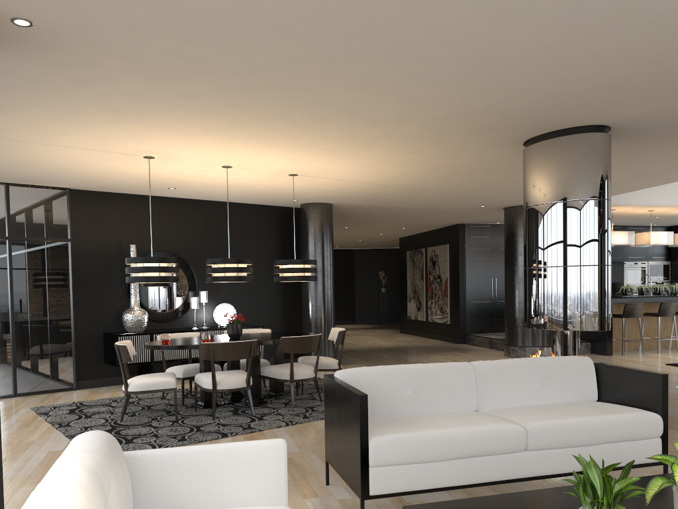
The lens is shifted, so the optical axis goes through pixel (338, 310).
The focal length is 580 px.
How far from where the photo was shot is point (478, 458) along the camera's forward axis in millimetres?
3338

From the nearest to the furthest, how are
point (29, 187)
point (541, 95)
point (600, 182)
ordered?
point (541, 95) → point (600, 182) → point (29, 187)

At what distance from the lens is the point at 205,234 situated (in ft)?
29.9

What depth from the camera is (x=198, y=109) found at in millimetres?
4568

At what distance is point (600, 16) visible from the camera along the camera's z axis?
3105 millimetres

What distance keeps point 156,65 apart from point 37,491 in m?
3.02

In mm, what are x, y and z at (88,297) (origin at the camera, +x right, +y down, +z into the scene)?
(-3463, -184, 8076)

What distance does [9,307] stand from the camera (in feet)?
24.6

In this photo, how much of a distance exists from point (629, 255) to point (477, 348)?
207 inches

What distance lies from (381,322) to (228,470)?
18.9 meters

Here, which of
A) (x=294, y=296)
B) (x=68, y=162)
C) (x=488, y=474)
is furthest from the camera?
(x=294, y=296)

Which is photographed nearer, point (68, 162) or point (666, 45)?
point (666, 45)

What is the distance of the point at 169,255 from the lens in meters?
8.74

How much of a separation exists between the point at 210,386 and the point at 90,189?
3.84 meters

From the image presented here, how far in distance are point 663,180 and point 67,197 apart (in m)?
8.19

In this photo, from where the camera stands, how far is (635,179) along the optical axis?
26.4 ft

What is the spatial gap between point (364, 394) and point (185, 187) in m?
5.72

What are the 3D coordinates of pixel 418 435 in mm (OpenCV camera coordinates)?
(441, 691, 3228)

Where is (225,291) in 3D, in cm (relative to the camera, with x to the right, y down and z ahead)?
(-182, -31, 934)

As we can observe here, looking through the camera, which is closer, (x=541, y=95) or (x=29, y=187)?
(x=541, y=95)

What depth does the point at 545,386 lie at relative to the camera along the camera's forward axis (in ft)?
13.5

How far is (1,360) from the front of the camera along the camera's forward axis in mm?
7443

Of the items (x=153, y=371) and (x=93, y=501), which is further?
(x=153, y=371)
